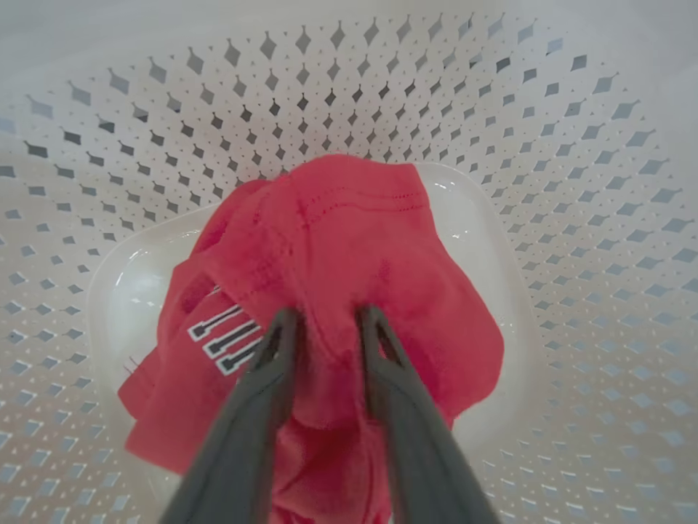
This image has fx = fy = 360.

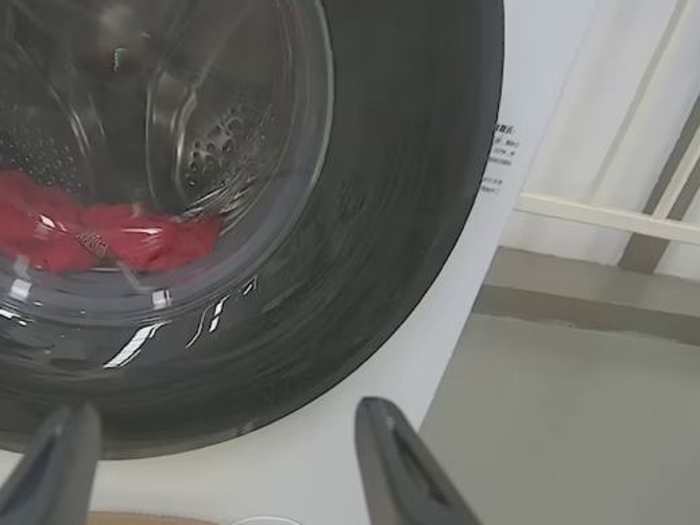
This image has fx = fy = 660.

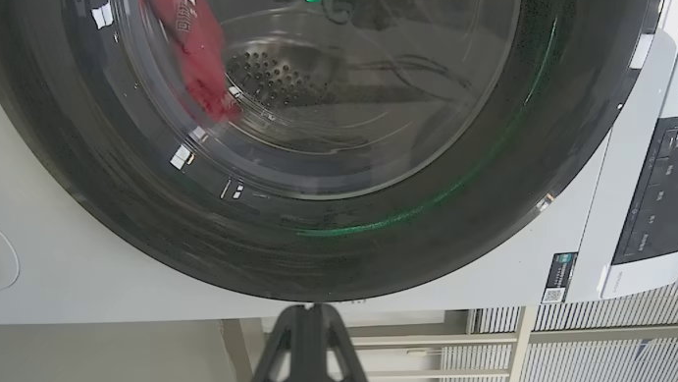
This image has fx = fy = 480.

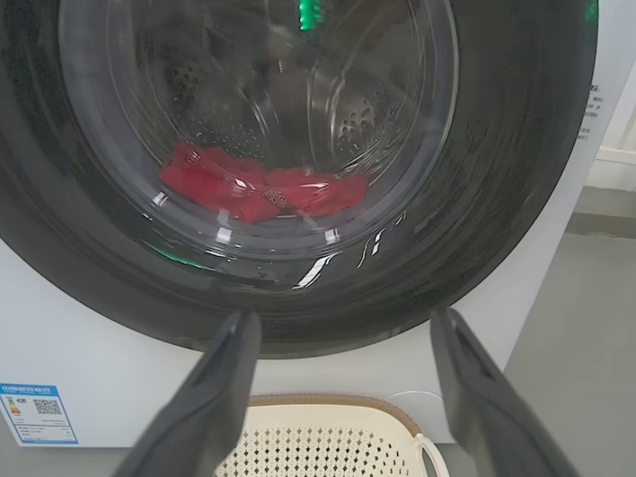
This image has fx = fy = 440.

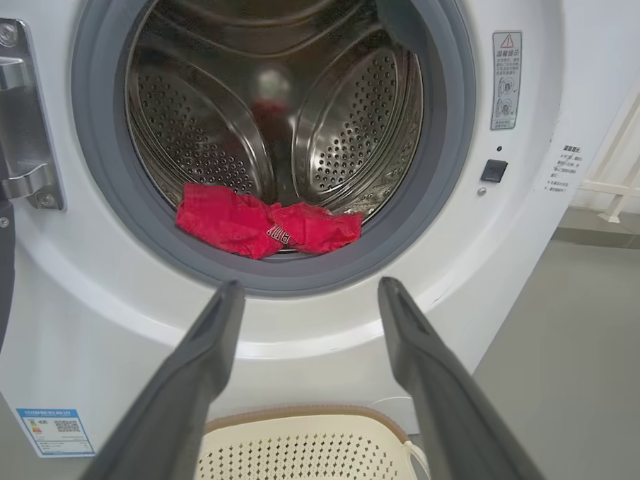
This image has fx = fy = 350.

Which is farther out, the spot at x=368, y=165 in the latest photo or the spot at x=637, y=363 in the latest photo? the spot at x=637, y=363 in the latest photo
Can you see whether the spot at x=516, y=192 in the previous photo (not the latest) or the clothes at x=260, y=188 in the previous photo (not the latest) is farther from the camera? the clothes at x=260, y=188 in the previous photo (not the latest)
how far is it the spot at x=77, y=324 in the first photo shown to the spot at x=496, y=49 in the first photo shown 9.5 inches
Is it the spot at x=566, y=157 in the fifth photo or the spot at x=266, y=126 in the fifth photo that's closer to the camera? the spot at x=566, y=157 in the fifth photo
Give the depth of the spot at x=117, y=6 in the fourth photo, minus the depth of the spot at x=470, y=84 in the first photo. 8.1 inches
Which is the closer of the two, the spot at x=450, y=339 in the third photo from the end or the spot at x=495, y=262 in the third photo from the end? the spot at x=495, y=262 in the third photo from the end
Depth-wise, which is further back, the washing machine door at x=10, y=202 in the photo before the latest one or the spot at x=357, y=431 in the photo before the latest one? the spot at x=357, y=431 in the photo before the latest one
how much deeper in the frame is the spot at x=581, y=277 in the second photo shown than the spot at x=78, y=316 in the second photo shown 47.9 inches
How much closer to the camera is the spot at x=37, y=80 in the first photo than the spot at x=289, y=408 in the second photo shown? 13.4 inches
